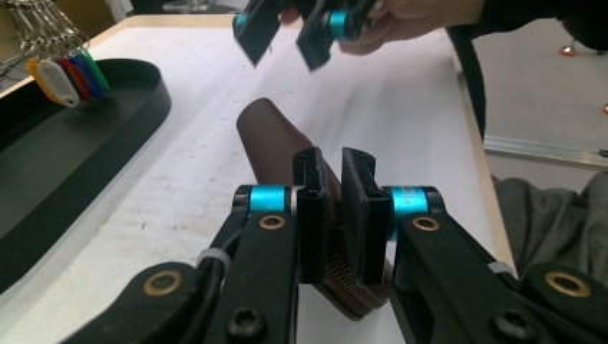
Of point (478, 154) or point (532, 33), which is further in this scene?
point (532, 33)

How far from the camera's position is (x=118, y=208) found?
233 millimetres

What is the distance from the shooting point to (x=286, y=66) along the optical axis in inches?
14.54

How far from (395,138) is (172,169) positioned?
18.9 centimetres

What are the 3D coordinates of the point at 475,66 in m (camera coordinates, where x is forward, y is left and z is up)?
(0.346, -0.191, 0.118)

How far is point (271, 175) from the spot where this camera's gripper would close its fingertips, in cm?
3.8

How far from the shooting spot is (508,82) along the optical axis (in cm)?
150.6

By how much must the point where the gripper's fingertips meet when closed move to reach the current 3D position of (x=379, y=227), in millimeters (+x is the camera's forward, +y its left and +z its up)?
(-33, -10, -7)

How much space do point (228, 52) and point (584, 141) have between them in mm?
1412

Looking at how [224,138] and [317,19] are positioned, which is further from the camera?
[224,138]

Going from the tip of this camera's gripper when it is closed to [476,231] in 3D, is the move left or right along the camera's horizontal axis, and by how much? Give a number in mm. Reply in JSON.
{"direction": "right", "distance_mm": 101}

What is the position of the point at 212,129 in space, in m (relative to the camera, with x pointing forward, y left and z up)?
(0.292, 0.086, 0.040)

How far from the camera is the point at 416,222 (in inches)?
2.90

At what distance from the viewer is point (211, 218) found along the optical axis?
220mm

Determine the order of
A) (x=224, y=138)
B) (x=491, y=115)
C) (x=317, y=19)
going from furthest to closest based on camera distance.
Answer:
1. (x=491, y=115)
2. (x=224, y=138)
3. (x=317, y=19)

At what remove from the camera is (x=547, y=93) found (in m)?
1.42

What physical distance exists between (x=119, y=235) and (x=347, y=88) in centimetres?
24.6

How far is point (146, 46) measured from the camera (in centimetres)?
44.9

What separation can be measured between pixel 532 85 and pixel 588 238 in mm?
1537

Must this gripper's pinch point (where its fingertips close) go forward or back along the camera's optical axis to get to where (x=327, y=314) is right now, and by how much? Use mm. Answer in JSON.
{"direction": "forward", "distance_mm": 55}

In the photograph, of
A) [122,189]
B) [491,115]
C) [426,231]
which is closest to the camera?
[426,231]

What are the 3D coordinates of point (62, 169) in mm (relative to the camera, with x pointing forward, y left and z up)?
(268, 210, 2)

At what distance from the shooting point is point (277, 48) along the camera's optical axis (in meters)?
0.41

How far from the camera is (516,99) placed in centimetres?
140.4

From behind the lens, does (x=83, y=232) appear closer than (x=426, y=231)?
No

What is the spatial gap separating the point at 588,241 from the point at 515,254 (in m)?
0.06

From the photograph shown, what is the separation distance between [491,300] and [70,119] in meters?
0.39
